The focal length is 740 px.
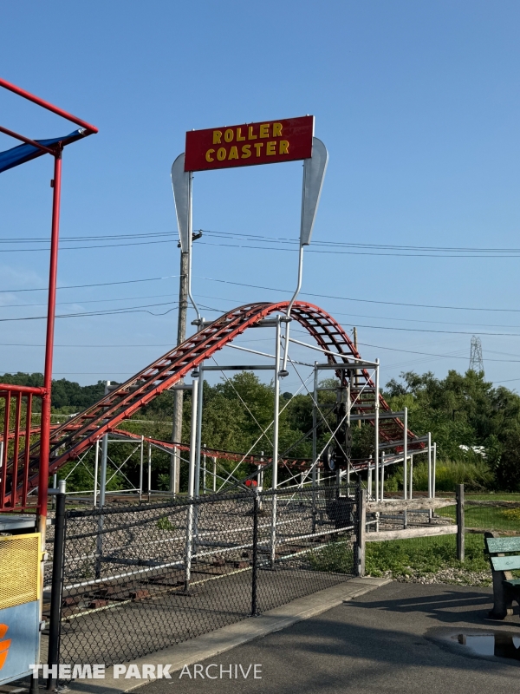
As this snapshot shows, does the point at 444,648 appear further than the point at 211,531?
No

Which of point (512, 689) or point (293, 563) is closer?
point (512, 689)

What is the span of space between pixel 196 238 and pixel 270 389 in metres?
26.0

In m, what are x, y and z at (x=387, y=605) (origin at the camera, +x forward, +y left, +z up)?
(8.70, -1.51, -3.05)

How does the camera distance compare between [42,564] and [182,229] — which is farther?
[182,229]

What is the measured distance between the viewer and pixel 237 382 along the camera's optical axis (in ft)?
168

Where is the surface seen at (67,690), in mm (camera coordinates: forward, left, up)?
(5480, 1434, -2556)

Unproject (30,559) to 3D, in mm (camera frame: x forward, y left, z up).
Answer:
(5312, 1653, -1534)

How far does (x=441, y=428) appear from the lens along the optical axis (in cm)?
3991

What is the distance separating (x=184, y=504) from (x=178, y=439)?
18.8 m

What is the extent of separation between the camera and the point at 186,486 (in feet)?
115

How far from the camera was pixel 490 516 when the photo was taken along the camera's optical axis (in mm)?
20609

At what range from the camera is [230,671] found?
612cm

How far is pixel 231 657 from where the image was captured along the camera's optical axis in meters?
6.43

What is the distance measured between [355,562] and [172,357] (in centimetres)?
481

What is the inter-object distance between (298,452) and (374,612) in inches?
1275

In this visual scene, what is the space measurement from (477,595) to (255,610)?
3291mm

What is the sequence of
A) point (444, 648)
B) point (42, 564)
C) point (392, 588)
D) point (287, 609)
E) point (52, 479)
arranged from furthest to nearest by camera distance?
point (52, 479) > point (392, 588) > point (287, 609) > point (444, 648) > point (42, 564)

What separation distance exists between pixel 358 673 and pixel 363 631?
1.43 meters

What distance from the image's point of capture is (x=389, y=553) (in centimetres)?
1262

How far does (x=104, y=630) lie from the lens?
729 centimetres

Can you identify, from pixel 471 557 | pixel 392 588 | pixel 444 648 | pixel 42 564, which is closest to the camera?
pixel 42 564

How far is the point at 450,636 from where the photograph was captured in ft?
24.6
